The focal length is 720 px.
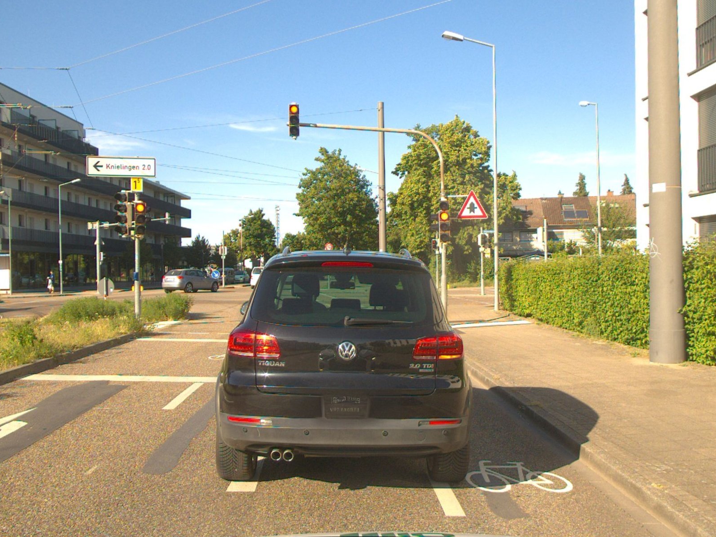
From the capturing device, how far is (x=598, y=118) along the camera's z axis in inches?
1246

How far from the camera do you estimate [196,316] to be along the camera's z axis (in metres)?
23.3

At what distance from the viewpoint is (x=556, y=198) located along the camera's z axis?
7644cm

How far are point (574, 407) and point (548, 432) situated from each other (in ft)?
2.52

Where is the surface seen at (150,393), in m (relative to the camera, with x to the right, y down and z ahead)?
(-2.57, 1.47, 8.95)

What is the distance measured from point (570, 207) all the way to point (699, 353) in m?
66.6

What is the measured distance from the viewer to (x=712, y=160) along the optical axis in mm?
17168

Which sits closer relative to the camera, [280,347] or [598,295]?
[280,347]

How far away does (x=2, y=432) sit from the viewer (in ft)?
22.0

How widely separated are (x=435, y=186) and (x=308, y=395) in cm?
4559

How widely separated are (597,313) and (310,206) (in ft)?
183

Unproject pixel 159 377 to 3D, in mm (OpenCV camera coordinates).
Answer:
(-2797, 1471, 10195)

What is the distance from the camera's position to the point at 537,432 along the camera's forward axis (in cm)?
717

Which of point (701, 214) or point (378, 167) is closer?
point (701, 214)

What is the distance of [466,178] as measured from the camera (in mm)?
49409

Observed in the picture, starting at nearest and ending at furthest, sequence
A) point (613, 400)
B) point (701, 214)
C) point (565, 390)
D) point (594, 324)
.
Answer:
1. point (613, 400)
2. point (565, 390)
3. point (594, 324)
4. point (701, 214)

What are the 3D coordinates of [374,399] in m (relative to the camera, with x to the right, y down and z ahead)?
(0.11, 0.82, 4.71)

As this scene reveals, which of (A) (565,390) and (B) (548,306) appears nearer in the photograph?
(A) (565,390)

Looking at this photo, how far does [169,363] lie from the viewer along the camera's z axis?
38.7 ft

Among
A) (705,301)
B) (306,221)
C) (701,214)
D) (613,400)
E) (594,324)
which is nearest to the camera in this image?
(613,400)

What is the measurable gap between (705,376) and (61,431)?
25.1 feet

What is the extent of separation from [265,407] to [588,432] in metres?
3.26

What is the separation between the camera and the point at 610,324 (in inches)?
555
